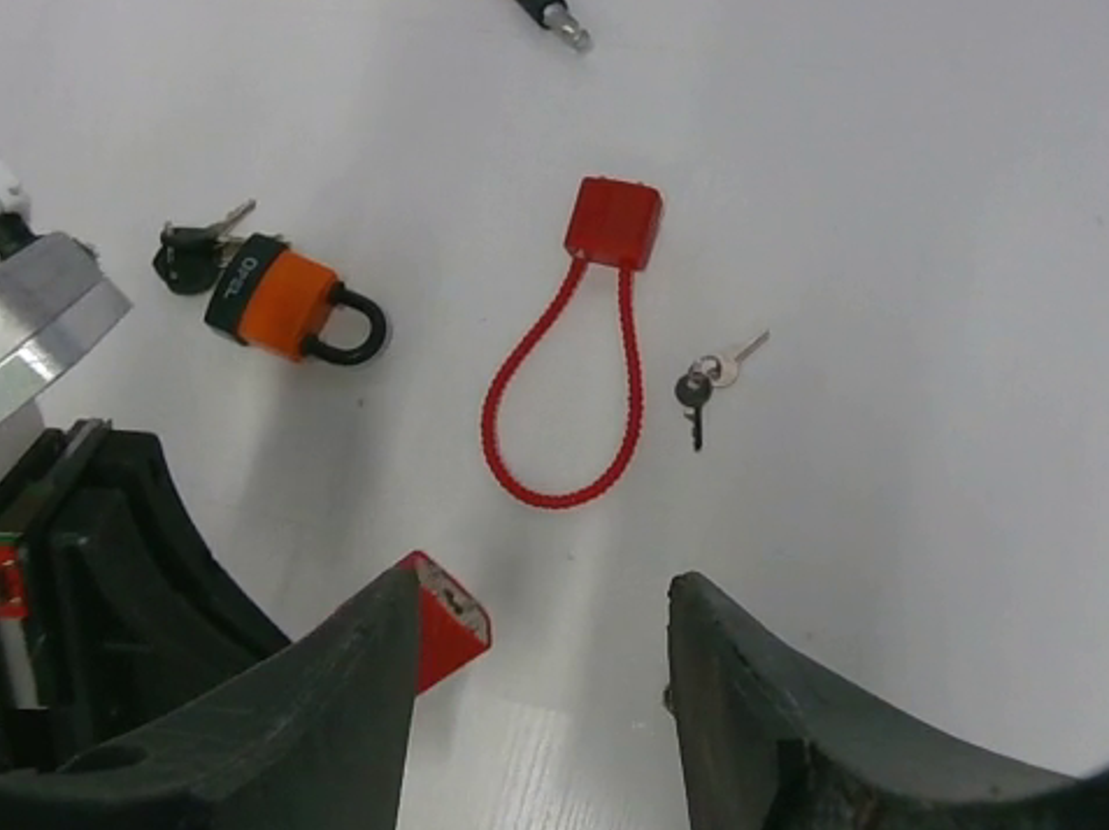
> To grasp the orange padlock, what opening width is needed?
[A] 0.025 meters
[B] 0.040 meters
[B] 0.040 meters
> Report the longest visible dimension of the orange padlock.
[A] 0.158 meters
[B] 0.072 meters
[B] 0.072 meters
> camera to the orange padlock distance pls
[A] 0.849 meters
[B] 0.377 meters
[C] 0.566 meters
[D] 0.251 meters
[B] 0.377 meters
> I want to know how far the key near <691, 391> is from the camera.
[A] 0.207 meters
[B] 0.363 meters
[B] 0.363 meters
